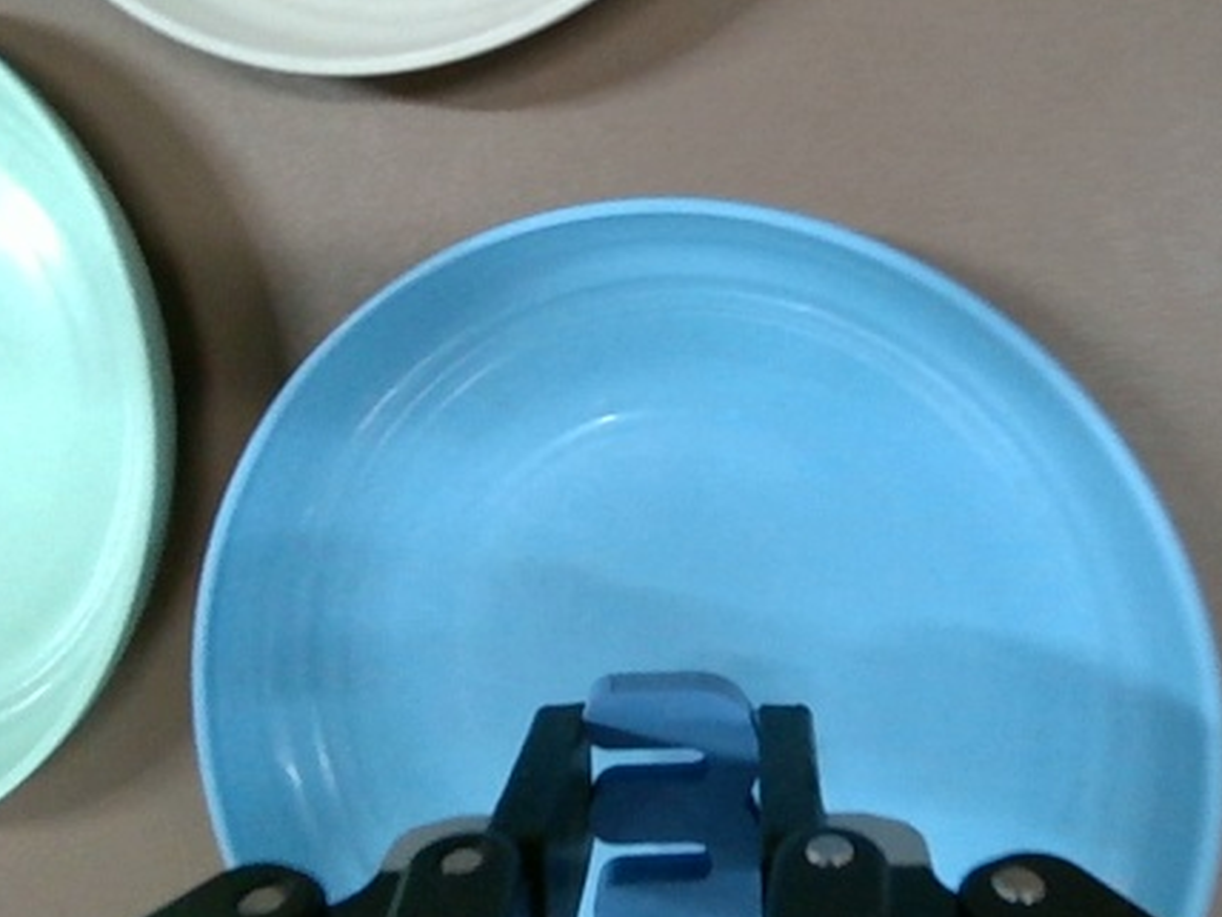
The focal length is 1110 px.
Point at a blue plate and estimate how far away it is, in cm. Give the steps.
Position in the image: (635, 435)
Opposite edges: (215, 535), (1191, 577)
Span in the image = sqrt((1191 - 215)^2 + (577 - 535)^2) = 977 px
Real span ≈ 18.6 cm
Depth = focal length * real span / span in the image = 1110 * 18.6 / 977 = 21.1 cm
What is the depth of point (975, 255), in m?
0.216
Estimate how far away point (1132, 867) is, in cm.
20.0
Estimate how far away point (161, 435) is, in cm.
23.4
